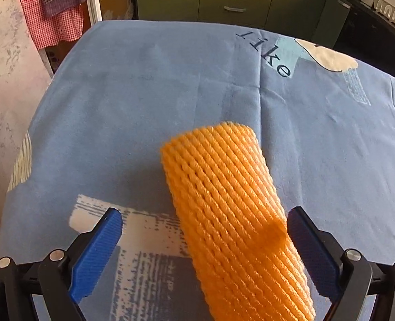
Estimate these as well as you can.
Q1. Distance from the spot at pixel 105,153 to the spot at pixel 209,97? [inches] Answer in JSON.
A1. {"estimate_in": 4.2}

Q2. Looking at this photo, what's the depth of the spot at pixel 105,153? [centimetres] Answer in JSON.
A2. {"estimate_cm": 15.9}

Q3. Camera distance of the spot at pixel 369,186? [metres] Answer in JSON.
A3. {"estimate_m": 0.159}

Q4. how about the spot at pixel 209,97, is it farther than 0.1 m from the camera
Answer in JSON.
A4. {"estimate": true}

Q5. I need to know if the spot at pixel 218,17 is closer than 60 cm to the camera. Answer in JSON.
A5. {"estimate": false}

